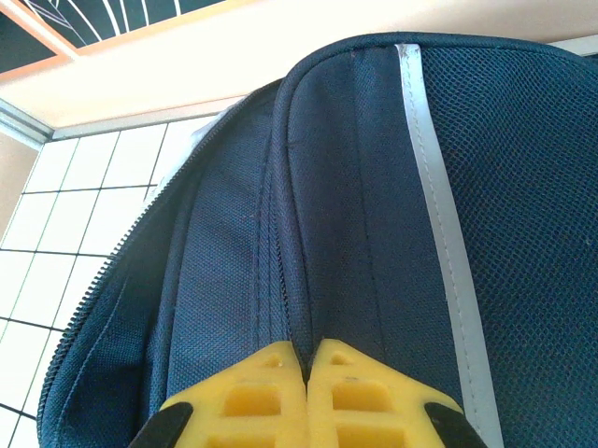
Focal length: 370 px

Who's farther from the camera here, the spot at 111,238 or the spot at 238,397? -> the spot at 111,238
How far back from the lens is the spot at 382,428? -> 2.3 inches.
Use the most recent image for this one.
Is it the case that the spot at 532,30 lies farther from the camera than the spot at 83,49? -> No
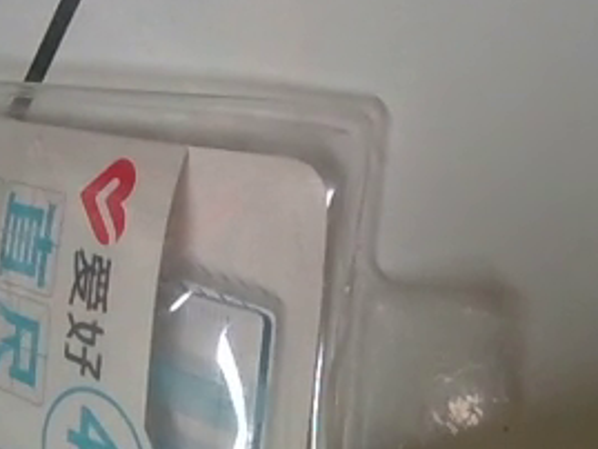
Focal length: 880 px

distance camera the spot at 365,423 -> Approximately 3.7 inches.
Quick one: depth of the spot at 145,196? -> Depth: 4.4 inches.
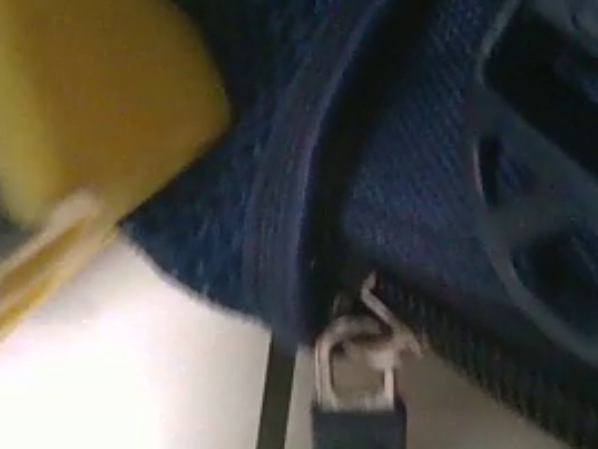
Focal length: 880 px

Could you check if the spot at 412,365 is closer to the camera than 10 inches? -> Yes
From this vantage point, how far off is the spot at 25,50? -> I'd estimate 2.6 inches.
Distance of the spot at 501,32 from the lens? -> I'd say 2.4 inches.
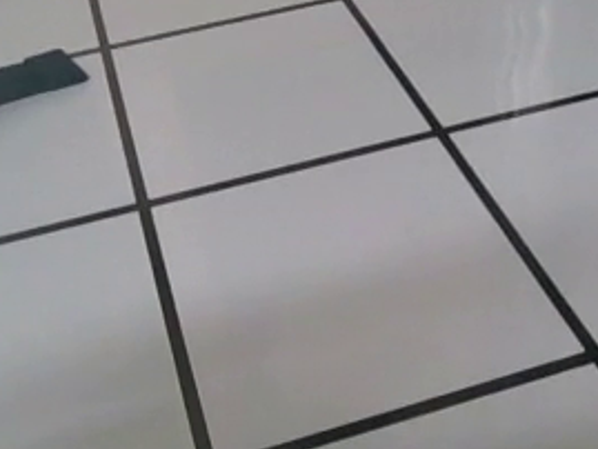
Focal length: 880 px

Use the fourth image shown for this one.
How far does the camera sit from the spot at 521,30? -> The camera is 13.3 inches from the spot at 521,30.
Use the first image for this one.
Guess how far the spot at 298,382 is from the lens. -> About 2.8 inches from the camera.
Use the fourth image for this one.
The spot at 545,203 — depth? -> That's 10.4 inches.
